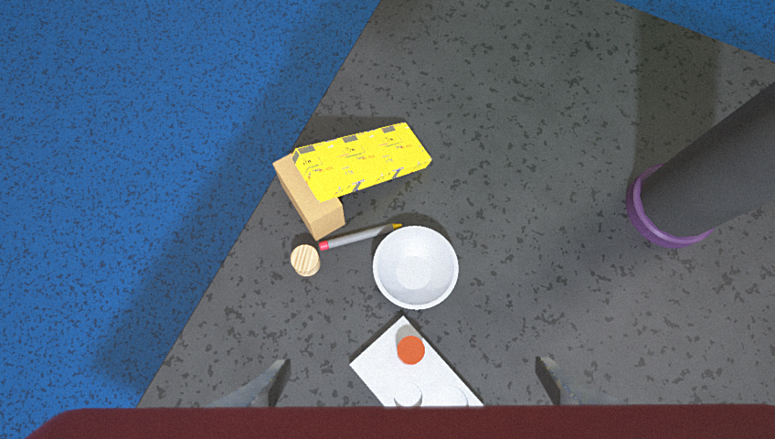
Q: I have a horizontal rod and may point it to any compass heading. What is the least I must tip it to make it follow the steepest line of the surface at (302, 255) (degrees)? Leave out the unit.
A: 0
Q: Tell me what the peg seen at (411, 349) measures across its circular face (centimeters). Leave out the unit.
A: 2.6
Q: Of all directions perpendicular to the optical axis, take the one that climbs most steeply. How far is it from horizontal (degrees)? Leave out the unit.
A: 19
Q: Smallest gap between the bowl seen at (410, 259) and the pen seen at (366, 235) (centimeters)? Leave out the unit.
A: 1.6
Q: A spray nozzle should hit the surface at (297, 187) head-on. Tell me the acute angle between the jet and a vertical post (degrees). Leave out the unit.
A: 0
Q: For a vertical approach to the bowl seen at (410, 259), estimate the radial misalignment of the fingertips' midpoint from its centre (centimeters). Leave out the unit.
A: 11.4
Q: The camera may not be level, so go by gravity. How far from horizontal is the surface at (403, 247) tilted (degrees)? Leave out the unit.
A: 46
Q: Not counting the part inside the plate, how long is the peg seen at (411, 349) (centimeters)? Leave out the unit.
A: 1.6
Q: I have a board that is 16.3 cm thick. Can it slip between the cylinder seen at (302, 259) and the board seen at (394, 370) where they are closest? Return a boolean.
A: false
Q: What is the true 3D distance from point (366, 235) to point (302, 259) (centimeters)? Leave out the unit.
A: 7.0
